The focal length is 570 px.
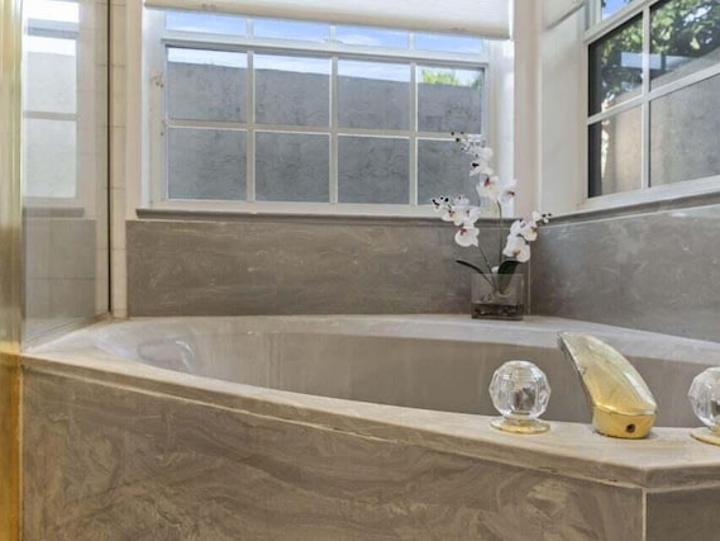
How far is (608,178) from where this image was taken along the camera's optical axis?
1.72 metres

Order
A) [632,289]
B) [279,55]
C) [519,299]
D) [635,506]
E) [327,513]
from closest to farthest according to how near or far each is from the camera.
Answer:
1. [635,506]
2. [327,513]
3. [632,289]
4. [519,299]
5. [279,55]

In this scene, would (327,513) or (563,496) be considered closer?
(563,496)

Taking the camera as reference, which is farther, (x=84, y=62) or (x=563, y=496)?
(x=84, y=62)

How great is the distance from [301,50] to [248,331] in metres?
0.98

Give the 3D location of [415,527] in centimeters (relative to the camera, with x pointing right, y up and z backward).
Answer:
(5, -25, -54)

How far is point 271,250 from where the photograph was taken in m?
1.69

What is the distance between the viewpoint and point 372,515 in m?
0.57

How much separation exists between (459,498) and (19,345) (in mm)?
849

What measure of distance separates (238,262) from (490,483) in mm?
1281

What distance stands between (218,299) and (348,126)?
0.74 meters

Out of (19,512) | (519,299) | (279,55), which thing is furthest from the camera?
(279,55)

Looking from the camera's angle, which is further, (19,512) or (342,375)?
(342,375)

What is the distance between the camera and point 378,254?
174 centimetres

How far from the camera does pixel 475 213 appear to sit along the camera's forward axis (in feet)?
5.26

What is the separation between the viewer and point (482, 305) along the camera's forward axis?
1635mm

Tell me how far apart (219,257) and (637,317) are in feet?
3.70

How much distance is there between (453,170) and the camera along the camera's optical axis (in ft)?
6.56

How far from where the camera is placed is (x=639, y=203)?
132 centimetres

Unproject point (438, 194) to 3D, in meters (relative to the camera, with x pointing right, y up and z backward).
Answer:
(0.28, 0.27, -1.99)

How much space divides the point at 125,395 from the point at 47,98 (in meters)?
0.80

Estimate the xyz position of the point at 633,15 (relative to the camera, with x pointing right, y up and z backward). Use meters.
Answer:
(0.76, 0.71, -1.58)

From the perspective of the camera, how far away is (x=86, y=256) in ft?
4.81
